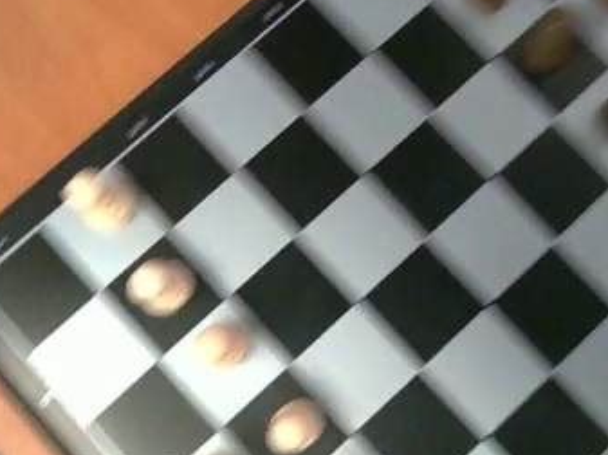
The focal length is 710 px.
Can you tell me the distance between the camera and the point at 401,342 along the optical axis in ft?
0.79

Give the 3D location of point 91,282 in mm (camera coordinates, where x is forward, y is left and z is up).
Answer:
(253, 73, -19)

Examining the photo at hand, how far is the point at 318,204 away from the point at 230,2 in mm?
93

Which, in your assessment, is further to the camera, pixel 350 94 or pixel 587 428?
pixel 350 94

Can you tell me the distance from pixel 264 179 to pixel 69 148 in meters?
0.08

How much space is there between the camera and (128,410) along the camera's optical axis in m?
0.24

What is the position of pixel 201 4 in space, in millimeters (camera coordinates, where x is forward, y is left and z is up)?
(286, 40, 87)

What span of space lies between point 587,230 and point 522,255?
2.5cm

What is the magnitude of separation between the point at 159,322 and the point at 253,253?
0.130 feet

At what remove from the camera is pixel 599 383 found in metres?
0.23

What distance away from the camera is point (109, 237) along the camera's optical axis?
10.06 inches

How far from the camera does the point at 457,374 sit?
0.774ft

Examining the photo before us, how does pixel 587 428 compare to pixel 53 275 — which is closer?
pixel 587 428

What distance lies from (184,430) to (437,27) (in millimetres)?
168

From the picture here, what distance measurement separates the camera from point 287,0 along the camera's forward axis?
10.47 inches

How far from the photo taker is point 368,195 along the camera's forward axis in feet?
0.82

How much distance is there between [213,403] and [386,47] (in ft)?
0.46

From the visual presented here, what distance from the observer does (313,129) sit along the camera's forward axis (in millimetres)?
257

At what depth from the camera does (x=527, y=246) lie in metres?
0.24

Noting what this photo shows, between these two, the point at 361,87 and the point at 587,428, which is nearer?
the point at 587,428

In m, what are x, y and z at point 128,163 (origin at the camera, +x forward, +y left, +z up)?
(0.260, 0.061, 0.022)
